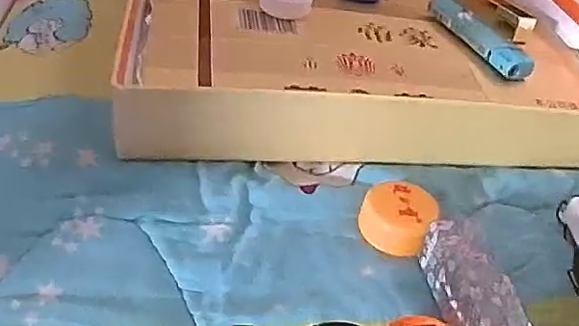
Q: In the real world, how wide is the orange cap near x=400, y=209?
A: 1.0 inches
